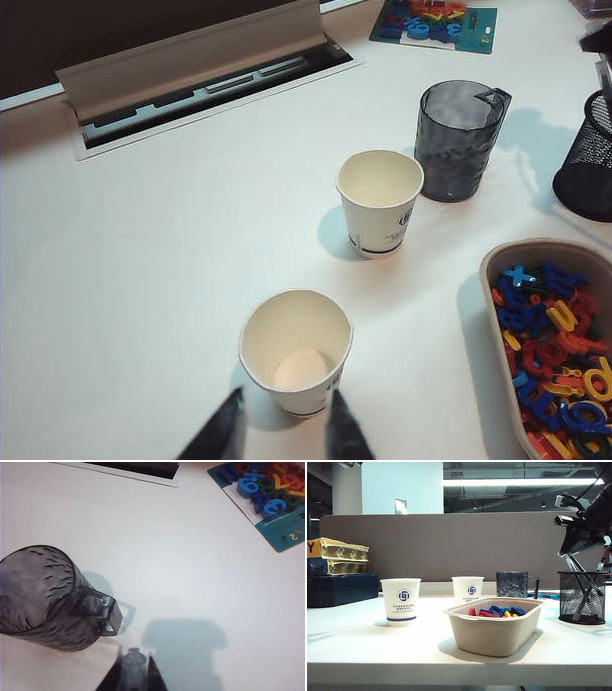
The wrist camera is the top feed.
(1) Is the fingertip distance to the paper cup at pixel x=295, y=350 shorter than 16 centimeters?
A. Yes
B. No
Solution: B
